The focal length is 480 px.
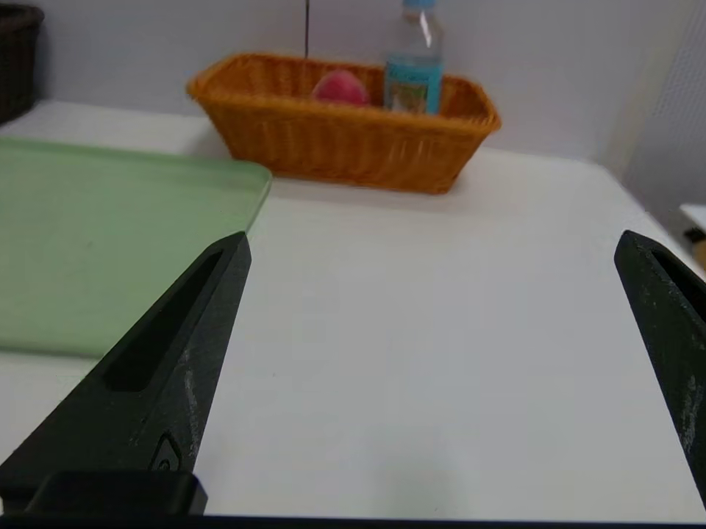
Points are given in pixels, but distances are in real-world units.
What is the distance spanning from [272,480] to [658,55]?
0.654 metres

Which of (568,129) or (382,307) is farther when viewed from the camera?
(568,129)

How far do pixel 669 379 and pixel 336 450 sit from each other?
154mm

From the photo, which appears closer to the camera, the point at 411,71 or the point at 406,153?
the point at 406,153

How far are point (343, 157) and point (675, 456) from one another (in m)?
0.357

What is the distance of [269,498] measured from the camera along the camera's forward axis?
0.642 ft

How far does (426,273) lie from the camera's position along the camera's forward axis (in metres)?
0.344

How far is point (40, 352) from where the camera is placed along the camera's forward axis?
25.6 centimetres

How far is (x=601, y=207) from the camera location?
493 millimetres

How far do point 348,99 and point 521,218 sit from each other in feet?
0.751

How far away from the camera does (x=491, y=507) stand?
0.198 metres

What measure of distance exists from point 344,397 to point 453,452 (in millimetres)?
60

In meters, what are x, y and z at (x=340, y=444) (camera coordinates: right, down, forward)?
(-0.005, 0.082, 0.219)

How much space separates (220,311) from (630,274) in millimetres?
100

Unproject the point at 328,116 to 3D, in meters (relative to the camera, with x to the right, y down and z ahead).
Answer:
(-0.021, -0.131, 0.428)

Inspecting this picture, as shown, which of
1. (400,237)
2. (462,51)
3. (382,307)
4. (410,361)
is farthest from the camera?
(462,51)

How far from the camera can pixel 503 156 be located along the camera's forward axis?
625 mm

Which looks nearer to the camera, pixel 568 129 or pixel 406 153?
pixel 406 153

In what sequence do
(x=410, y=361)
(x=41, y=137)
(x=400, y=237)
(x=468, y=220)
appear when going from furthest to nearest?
(x=41, y=137), (x=468, y=220), (x=400, y=237), (x=410, y=361)

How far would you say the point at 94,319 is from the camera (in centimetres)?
27.7

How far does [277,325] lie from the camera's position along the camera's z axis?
11.18 inches

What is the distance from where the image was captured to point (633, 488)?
20.8 centimetres

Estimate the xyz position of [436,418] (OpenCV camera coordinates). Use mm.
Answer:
(42, 77, 236)
